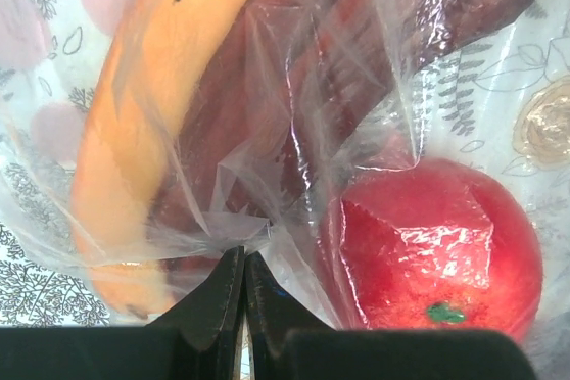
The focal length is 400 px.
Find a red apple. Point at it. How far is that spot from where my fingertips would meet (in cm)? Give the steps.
Where the fingertips would meet: pixel (244, 257), depth ≈ 14.9 cm
Red apple: pixel (427, 245), depth ≈ 12.2 cm
Ahead = object depth - fingertip depth = 12.2 - 14.9 = -2.7 cm
Right of the fingertips ≈ 5.6 cm
Down from the fingertips ≈ -0.7 cm
Straight-line distance = √(ahead² + right² + down²) = √((-2.7)² + 5.6² + (-0.7)²) = 6.3 cm
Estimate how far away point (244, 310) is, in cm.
8.7
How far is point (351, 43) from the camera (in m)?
0.141
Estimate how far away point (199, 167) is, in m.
0.165
